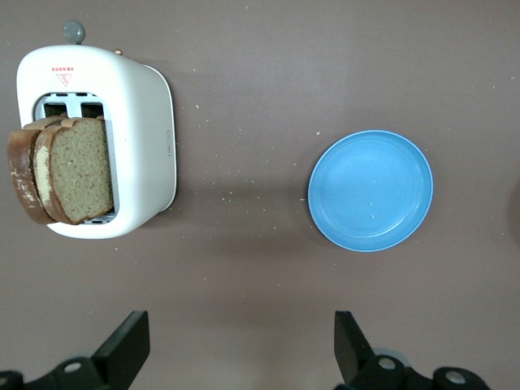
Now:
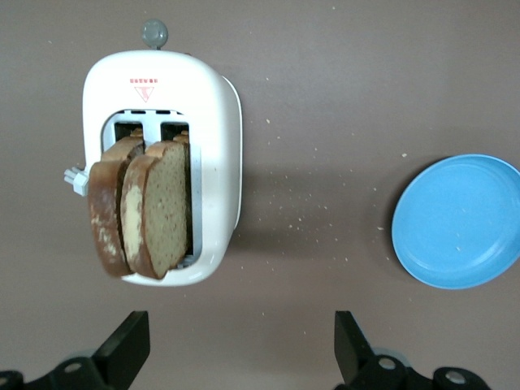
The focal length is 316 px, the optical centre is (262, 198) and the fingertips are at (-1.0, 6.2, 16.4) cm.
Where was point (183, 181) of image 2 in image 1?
[102, 150]
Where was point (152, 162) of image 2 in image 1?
[59, 129]
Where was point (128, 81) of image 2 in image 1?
[50, 69]
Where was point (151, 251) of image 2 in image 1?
[61, 198]
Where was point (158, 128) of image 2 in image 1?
[78, 108]
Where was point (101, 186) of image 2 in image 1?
[17, 147]
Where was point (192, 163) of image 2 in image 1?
[108, 136]
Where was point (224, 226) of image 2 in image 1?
[140, 187]
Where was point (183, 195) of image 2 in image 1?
[102, 162]
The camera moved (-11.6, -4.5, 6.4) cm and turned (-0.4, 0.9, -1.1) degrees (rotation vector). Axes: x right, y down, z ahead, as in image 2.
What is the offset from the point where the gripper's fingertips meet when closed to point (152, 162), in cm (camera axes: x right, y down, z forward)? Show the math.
In image 1: (59, 129)
Lens distortion: small
Corrected for the turn = (59, 129) rotated by (0.4, -0.9, 1.1) degrees = (53, 122)
Shift in x = 53 - 152 = -99 px
Pixels from centre = 53 - 262 = -209 px
Depth = (focal length × move right - pixels from centre × move ahead) / shift = (316 × (-11.6) - (-209) × 6.4) / (-99) = (-3665.6 - (-1337.6)) / (-99) = -2328 / (-99) = 23.5 cm
Right of the camera = (x - centre x) × depth / focal length = (152 - 262) × 23.5 / 316 = -8.2 cm
Down from the camera = (y - centre y) × depth / focal length = (162 - 198) × 23.5 / 316 = -2.7 cm
Offset = (right, down, depth) - fingertips = (-8.2, -2.7, 23.5) - (-1.0, 6.2, 16.4) = (-7.2, -8.9, 7.1) cm
Between the fingers? no
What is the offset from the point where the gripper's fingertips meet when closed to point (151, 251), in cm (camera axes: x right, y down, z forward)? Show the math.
In image 1: (61, 198)
Lens distortion: small
Corrected for the turn = (61, 198) rotated by (0.4, -0.9, 1.1) degrees = (54, 192)
Shift in x = 54 - 151 = -97 px
Pixels from centre = 54 - 262 = -208 px
Depth = (focal length × move right - pixels from centre × move ahead) / shift = (316 × (-11.6) - (-208) × 6.4) / (-97) = (-3665.6 - (-1331.2)) / (-97) = -2334.4 / (-97) = 24.1 cm
Right of the camera = (x - centre x) × depth / focal length = (151 - 262) × 24.1 / 316 = -8.5 cm
Down from the camera = (y - centre y) × depth / focal length = (251 - 198) × 24.1 / 316 = 4.0 cm
Offset = (right, down, depth) - fingertips = (-8.5, 4.0, 24.1) - (-1.0, 6.2, 16.4) = (-7.5, -2.2, 7.7) cm
Between the fingers? no
